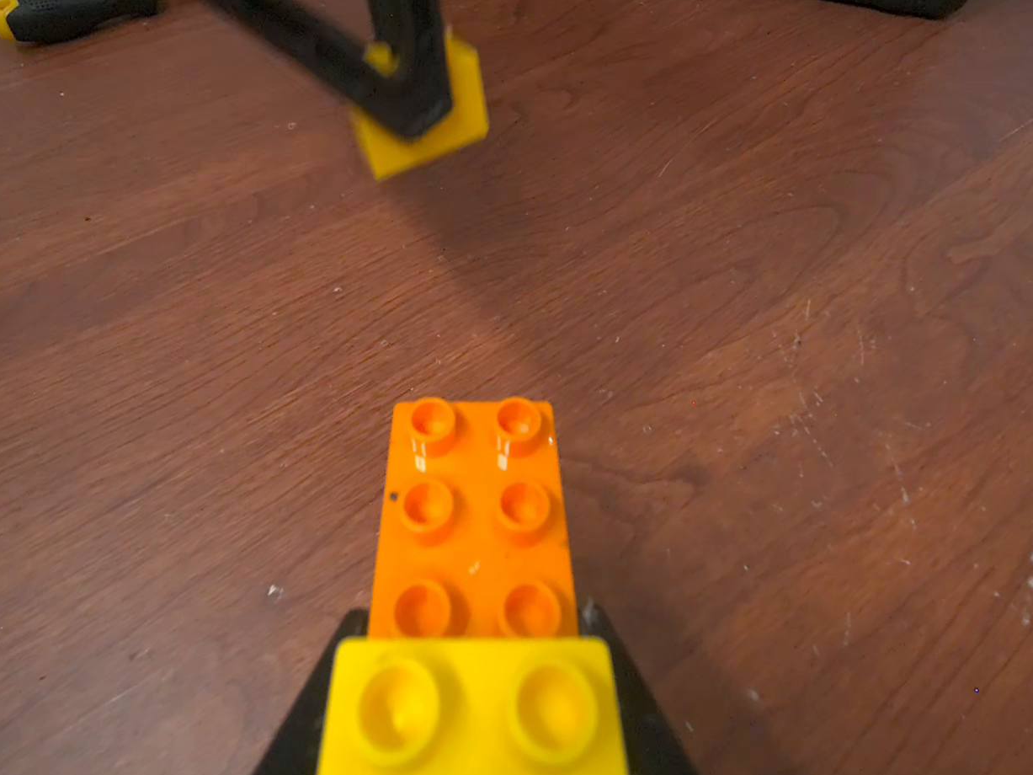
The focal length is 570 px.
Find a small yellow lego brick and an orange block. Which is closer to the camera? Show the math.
Small yellow lego brick: at (471, 731), depth ≈ 6.3 cm
Orange block: at (471, 569), depth ≈ 8.6 cm
Compare the depths: 6.3 < 8.6
Answer: small yellow lego brick
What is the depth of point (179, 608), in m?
0.14
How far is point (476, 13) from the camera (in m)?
0.34
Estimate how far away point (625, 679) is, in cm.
7.4
